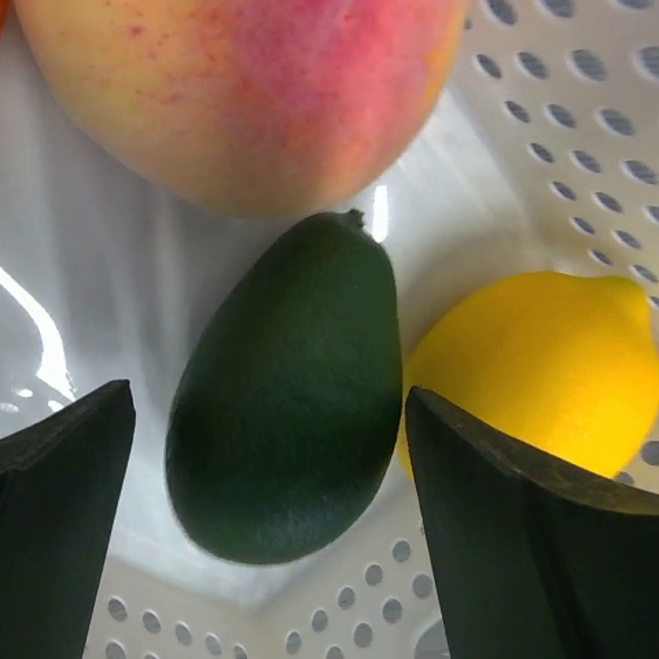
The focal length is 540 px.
Is the dark green fruit at a distance of less than 2.1 in from the tips of the gripper fingers? (yes/no)
Answer:
Yes.
How far ahead, along the approach direction, is the basket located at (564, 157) from the gripper fingers?
Answer:
1.4 in more.
Could you work out how far sideways the hand needs to shift to line up with the basket?
Answer:
I'd say 2.9 in to the right.
